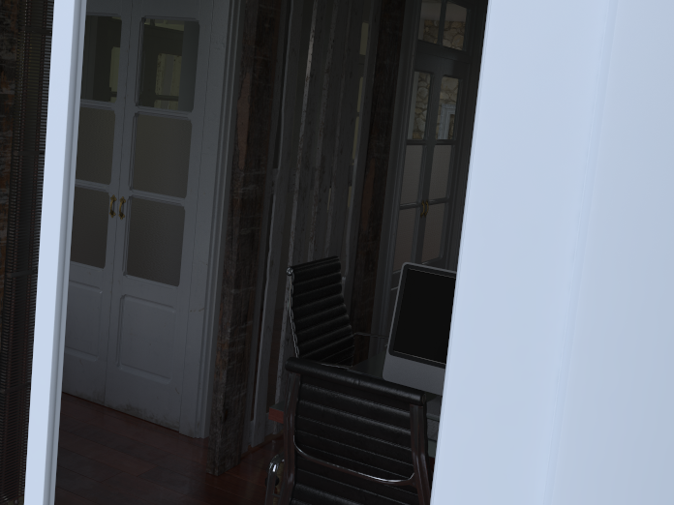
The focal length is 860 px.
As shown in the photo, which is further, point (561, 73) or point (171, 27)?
point (171, 27)

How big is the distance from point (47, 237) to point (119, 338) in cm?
418

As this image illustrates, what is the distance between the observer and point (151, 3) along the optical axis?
422cm

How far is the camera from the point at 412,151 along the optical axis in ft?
17.7

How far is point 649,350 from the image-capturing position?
13.0 inches

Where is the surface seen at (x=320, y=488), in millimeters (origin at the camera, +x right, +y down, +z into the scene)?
(-50, 697, 2601)

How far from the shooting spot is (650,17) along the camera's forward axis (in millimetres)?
315

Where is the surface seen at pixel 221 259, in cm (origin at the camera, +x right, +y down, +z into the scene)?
(-57, 3, 423)

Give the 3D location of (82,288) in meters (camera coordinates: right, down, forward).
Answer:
(-1.37, 0.19, 4.67)

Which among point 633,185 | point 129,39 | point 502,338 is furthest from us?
point 129,39

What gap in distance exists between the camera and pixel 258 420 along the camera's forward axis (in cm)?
430

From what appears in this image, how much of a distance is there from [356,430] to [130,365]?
2.42m

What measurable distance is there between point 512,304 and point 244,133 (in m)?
3.41

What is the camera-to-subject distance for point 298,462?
260 centimetres

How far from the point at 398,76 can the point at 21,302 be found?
108 inches

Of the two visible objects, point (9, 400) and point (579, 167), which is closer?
point (579, 167)

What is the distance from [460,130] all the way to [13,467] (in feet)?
13.1

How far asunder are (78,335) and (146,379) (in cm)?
52

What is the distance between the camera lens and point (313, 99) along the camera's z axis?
4211 millimetres

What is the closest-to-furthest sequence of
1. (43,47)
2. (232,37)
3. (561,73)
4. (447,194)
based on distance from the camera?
(561,73) → (43,47) → (232,37) → (447,194)

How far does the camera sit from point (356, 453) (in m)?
2.46

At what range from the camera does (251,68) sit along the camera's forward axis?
12.0ft

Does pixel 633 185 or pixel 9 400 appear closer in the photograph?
pixel 633 185
